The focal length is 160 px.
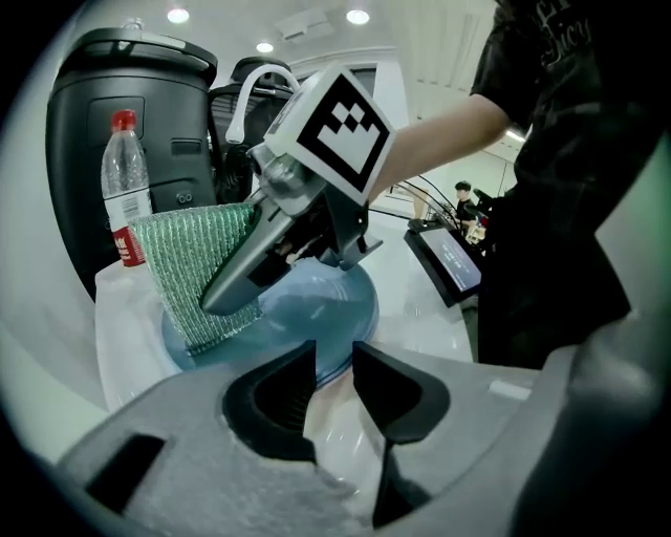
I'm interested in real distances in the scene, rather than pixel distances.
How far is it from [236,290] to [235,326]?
2.12 inches

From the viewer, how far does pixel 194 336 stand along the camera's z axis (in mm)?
116

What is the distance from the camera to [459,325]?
0.181 meters

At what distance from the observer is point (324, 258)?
5.99 inches

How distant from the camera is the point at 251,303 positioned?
140 mm

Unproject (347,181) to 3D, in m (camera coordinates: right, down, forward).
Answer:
(0.008, -0.056, 0.099)

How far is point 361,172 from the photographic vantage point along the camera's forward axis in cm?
10.2

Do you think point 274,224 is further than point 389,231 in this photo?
No

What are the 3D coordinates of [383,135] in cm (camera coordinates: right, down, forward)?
(3.7, -10.1, 10.0)

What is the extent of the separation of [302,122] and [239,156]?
34.67 inches

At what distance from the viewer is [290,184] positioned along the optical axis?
103 mm

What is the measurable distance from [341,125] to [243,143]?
0.878 meters

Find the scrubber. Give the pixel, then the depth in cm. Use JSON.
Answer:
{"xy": [194, 273], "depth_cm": 10.6}

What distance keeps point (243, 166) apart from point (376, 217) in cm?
71.7

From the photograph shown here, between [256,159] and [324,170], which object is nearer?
[324,170]

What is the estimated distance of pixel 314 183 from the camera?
9.9cm

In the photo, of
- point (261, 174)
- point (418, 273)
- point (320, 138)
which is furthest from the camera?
point (418, 273)

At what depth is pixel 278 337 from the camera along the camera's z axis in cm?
13.8
